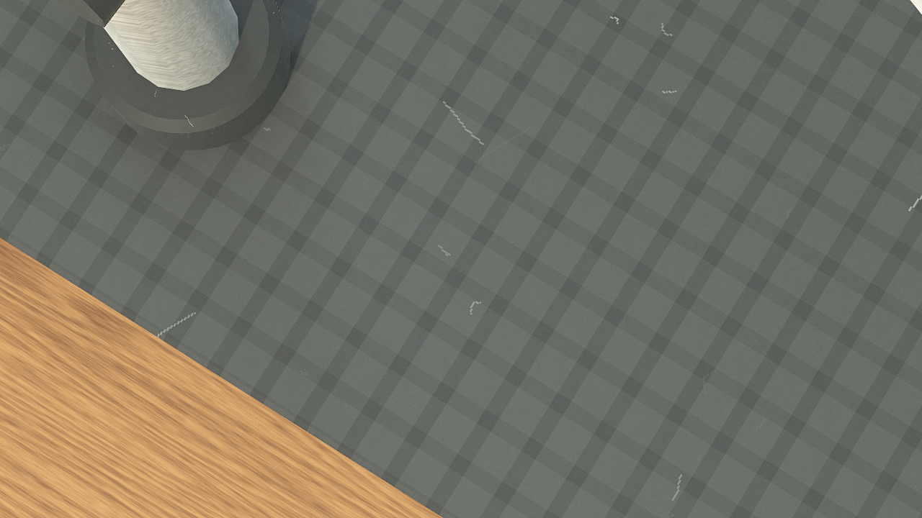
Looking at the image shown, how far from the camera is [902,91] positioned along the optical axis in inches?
26.96

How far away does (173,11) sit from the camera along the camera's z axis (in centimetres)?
57.6

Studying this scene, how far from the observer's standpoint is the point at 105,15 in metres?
0.506

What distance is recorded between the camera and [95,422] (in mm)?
1292

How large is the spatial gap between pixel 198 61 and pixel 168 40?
0.032 m

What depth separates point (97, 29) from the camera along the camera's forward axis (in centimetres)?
65.9

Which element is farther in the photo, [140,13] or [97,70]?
[97,70]

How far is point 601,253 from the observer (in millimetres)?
678

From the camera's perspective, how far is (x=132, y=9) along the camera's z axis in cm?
56.0

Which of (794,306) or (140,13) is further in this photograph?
(794,306)

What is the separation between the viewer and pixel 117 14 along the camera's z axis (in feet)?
1.861

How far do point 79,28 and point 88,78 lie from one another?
19 millimetres

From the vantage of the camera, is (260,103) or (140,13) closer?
(140,13)

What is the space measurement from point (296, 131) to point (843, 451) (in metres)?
0.228

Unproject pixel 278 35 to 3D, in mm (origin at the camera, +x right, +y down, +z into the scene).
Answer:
(-64, -78, 660)

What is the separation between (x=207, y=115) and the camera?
65.4 cm

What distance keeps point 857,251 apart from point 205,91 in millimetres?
239

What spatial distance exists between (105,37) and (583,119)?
173mm

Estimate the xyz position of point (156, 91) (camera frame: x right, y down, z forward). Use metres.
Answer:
(-0.106, -0.059, 0.655)

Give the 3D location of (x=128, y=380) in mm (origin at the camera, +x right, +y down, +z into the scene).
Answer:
(-229, 84, 1296)

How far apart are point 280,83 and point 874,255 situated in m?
0.222
